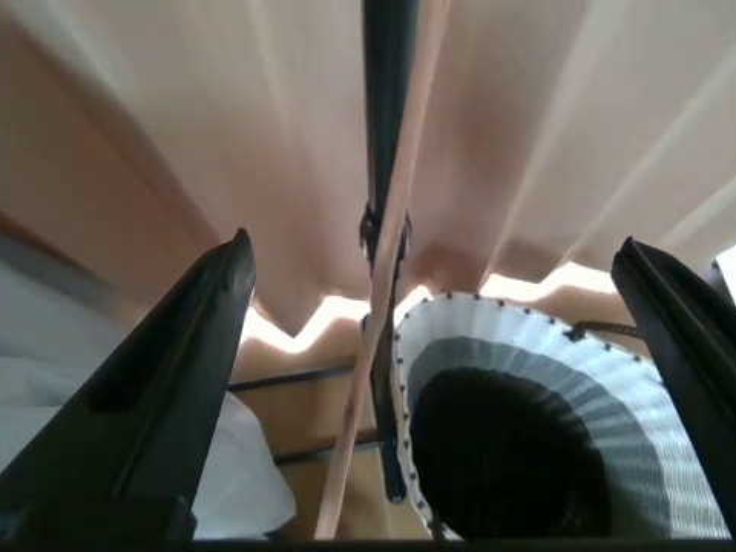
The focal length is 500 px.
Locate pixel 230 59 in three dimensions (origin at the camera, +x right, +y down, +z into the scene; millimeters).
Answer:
(-119, -190, 443)

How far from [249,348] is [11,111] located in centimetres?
73.9

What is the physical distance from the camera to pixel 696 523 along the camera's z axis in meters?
0.65

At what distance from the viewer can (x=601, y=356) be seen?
27.91 inches

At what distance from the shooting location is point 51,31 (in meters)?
0.38

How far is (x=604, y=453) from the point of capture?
0.86 metres

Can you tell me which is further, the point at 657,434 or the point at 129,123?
the point at 657,434

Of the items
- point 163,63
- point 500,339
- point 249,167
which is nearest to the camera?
point 163,63

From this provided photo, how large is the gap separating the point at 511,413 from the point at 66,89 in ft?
2.70

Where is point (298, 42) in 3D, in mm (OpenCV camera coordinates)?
(-61, -208, 445)

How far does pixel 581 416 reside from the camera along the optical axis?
0.88m

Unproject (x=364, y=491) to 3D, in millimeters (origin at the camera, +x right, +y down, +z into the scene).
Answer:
(-6, 428, 986)

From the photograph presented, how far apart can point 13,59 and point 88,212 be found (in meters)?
0.20

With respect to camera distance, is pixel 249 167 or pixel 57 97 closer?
pixel 57 97

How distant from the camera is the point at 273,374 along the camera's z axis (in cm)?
108.8

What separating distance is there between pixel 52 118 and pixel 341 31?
0.26 m

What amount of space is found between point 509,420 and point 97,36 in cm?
83.8

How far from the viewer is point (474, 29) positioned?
506 mm

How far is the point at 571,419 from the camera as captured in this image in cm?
89.4

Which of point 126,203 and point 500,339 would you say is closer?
point 126,203

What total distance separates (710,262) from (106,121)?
1.24 meters

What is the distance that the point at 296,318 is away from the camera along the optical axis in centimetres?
105.0

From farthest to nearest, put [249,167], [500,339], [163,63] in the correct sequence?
[500,339]
[249,167]
[163,63]
